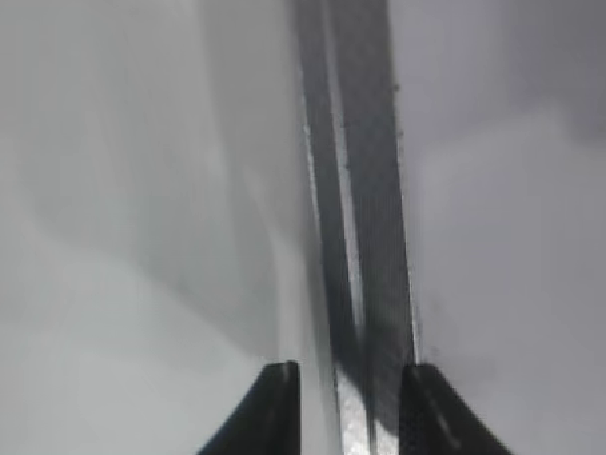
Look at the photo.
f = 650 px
Tell me the distance between point column 106, row 39 and the frame rail at pixel column 359, row 207.
=> About 2.2 in
Can you tell how far the frame rail at pixel column 359, row 207 is from the camera?
=> About 4.9 in
How far back from the lens is point column 575, row 191?
=> About 4.9 in
i need the depth for point column 106, row 39
=> About 4.8 in
Point column 387, row 442 from point column 575, row 191, distance?
=> About 2.5 in
What's the range from the camera to point column 227, row 142?
=> About 4.9 in
I'd like the distance from the camera to point column 387, row 442.
=> About 5.3 in
In three-dimensional space, how far apart are point column 82, row 363 and point column 227, row 142?
=> About 2.1 in
